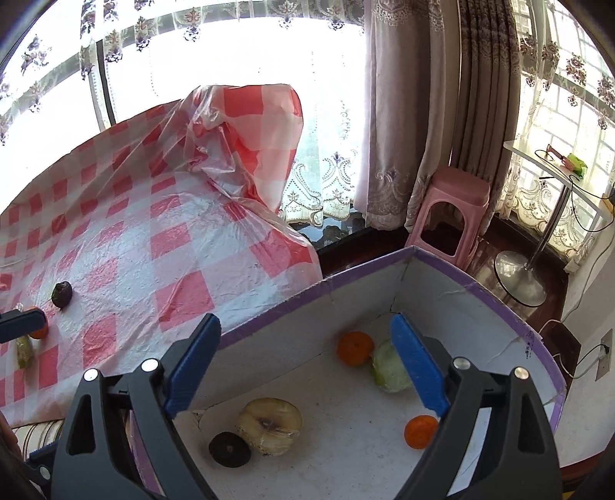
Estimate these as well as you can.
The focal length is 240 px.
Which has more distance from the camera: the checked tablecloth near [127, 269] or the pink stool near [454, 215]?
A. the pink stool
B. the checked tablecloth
A.
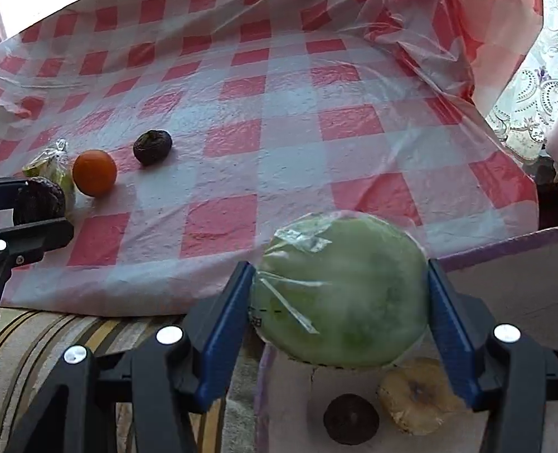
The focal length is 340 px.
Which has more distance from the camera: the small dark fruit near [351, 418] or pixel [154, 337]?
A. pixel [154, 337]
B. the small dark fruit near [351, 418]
B.
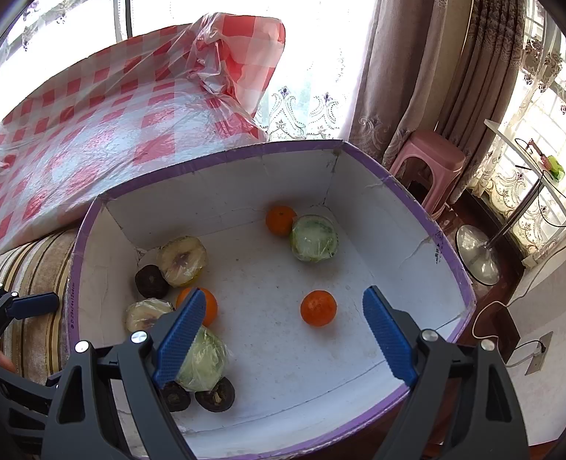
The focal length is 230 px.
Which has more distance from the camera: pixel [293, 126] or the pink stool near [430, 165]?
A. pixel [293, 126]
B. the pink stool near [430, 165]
A.
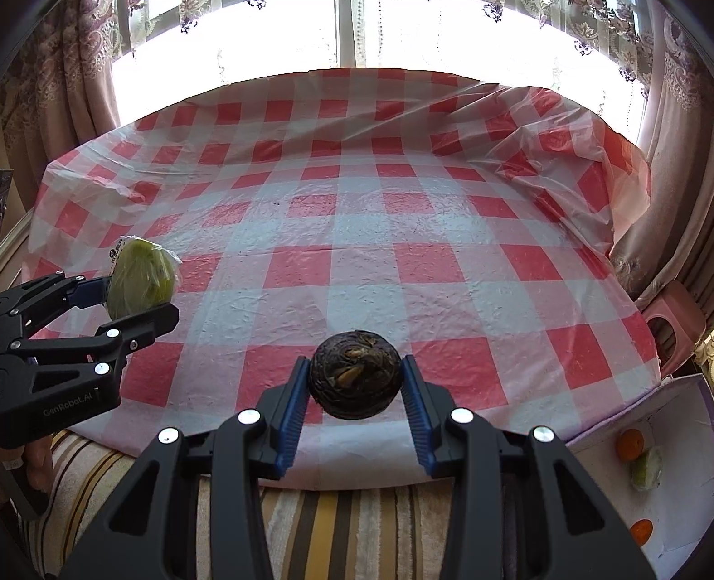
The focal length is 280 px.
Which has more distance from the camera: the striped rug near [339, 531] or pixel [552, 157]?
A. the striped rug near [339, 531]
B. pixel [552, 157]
B.
